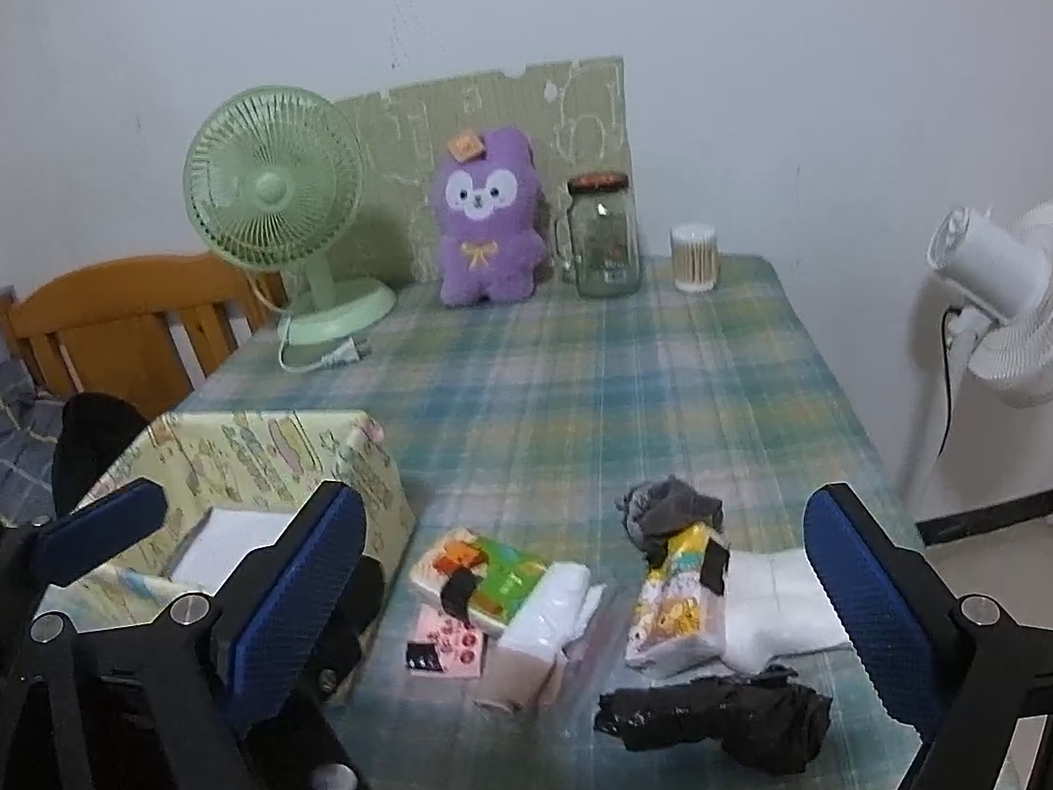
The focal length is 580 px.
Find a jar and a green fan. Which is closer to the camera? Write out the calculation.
Jar: pixel (604, 239), depth ≈ 66.3 cm
Green fan: pixel (273, 209), depth ≈ 55.3 cm
Depths: 55.3 < 66.3
Closer: green fan
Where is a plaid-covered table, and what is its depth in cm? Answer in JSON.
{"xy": [589, 360], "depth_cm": 56.0}
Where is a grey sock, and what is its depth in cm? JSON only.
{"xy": [669, 509], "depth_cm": 30.6}
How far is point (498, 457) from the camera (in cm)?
43.8
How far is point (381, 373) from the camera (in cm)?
58.2
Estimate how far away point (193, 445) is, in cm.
35.3
